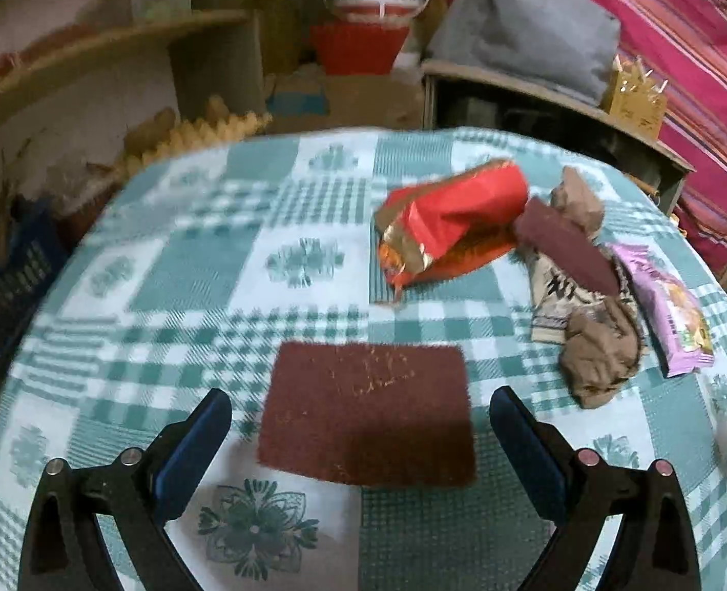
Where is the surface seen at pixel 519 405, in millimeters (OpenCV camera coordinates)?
(50, 35, 88)

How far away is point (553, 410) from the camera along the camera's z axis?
0.411ft

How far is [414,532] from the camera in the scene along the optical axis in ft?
0.307

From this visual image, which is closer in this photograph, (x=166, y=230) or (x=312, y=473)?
(x=312, y=473)

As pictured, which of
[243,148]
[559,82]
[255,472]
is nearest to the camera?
[255,472]

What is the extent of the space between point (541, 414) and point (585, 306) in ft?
0.233

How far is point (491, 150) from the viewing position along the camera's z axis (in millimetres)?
317

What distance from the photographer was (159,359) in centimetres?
14.3

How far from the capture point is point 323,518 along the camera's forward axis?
0.320 ft

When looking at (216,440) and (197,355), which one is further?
(197,355)

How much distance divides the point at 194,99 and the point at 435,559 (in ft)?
2.941

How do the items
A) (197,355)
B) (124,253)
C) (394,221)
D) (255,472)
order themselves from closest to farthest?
(255,472) → (197,355) → (394,221) → (124,253)

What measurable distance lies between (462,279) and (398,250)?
4.4 cm

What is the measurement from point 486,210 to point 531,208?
4.0 cm

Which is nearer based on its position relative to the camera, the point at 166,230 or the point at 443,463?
the point at 443,463

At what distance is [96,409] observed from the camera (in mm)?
117

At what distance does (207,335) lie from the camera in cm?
15.5

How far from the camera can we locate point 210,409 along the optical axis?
0.089 metres

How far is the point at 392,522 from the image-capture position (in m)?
0.097

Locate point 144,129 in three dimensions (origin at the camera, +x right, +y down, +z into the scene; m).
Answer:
(-0.447, -0.346, 0.468)

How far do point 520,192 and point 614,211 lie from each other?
215 millimetres

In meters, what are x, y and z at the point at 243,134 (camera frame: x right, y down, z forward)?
(-0.234, -0.318, 0.532)

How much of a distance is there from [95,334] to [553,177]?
454mm
